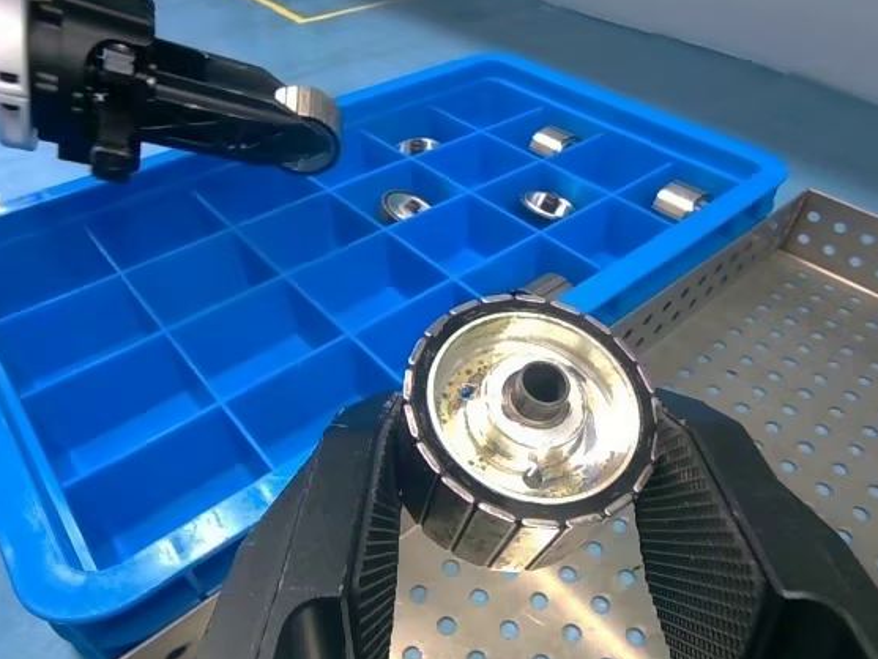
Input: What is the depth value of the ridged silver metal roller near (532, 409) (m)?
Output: 0.083m
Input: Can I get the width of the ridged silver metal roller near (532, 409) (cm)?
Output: 3.4cm
